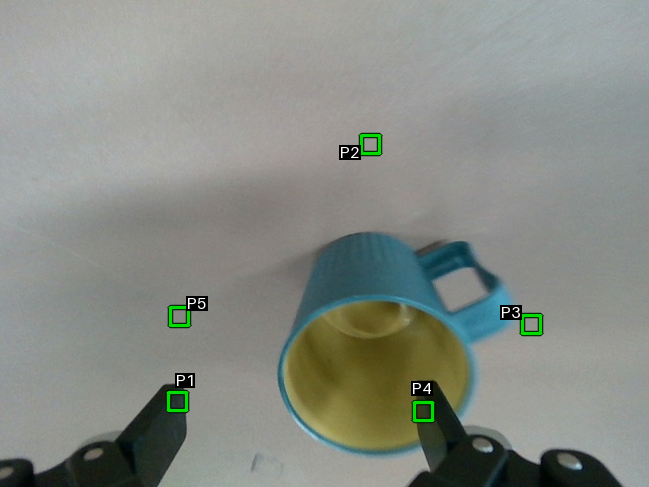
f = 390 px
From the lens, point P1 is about 14.3 centimeters away.
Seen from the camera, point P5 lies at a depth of 28.1 centimeters.
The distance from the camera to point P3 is 26.5 centimeters.
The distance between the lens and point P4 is 13.6 centimeters.
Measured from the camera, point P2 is 23.3 centimeters away.
